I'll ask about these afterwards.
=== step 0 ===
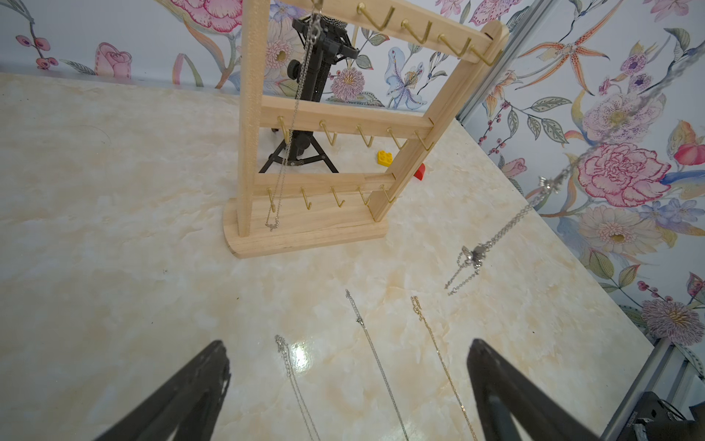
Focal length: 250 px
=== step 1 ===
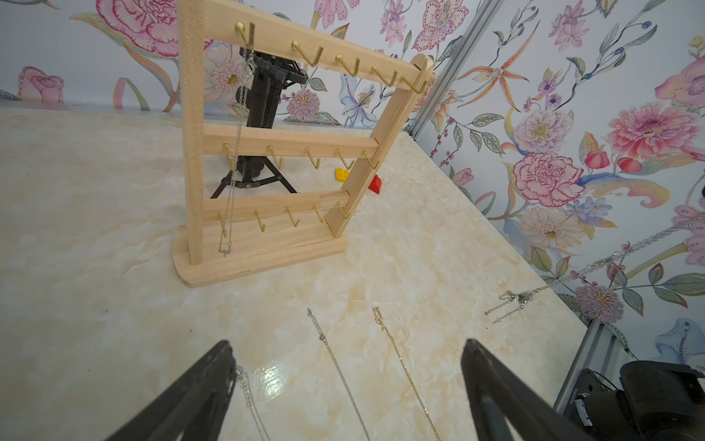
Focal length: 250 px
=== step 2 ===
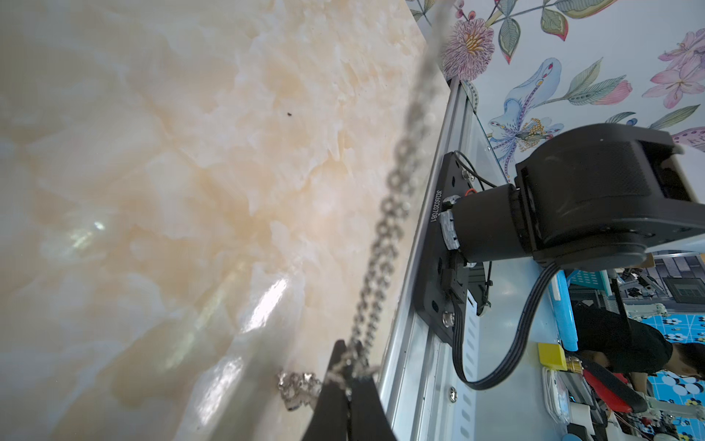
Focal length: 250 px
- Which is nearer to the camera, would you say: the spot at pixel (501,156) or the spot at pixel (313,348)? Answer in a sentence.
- In the depth comparison of the spot at pixel (501,156) and the spot at pixel (313,348), the closer one is the spot at pixel (313,348).
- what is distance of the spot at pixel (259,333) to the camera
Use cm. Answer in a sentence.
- From the lens, the spot at pixel (259,333) is about 10.8cm away.
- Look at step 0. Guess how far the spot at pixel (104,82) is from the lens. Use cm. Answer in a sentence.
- The camera sees the spot at pixel (104,82) at a depth of 40.7cm.
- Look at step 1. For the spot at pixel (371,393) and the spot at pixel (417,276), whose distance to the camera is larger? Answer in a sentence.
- Comparing how far the spot at pixel (371,393) and the spot at pixel (417,276) are from the camera, the farther is the spot at pixel (417,276).
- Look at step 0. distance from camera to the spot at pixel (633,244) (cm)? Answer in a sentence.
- From the lens, the spot at pixel (633,244) is about 57.1cm away.
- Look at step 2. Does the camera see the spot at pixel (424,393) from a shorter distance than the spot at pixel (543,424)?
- Yes
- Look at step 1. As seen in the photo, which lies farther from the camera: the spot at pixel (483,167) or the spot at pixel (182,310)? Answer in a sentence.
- Between the spot at pixel (483,167) and the spot at pixel (182,310), the more distant from the lens is the spot at pixel (483,167).
